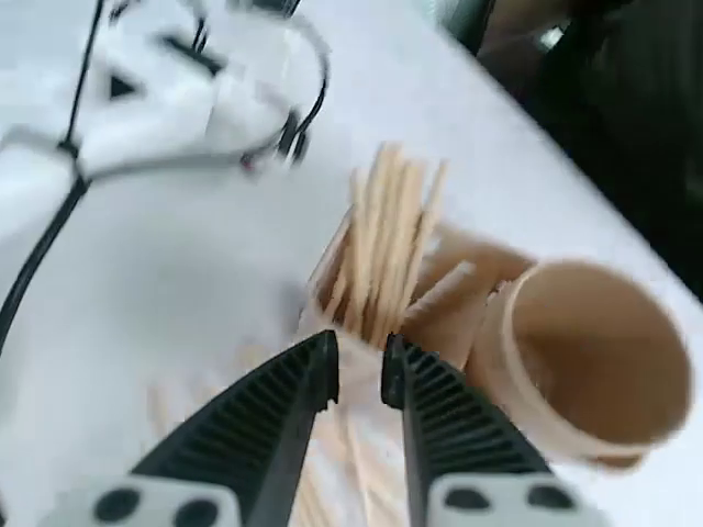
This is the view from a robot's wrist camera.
What is the depth value of the cup at 592,329? No need to be exact. Don't use digits. -> twenty-three centimetres
Estimate the camera's range to the standing chopsticks at 386,236. No need to be exact. Don't use digits. -> twenty-one centimetres
The spot at 176,397 is how far from the camera? No need to be exact. Don't use digits. -> thirty-one centimetres
Guess how far the spot at 613,233 is from the lens. No need to be exact. Don't use digits. -> forty-four centimetres
Is the spot at 326,219 or is the spot at 612,387 the farther one from the camera? -> the spot at 326,219
How much farther than the spot at 668,363 is the spot at 202,150 from the camera? No need to be exact. Don't use digits. -> eighteen centimetres
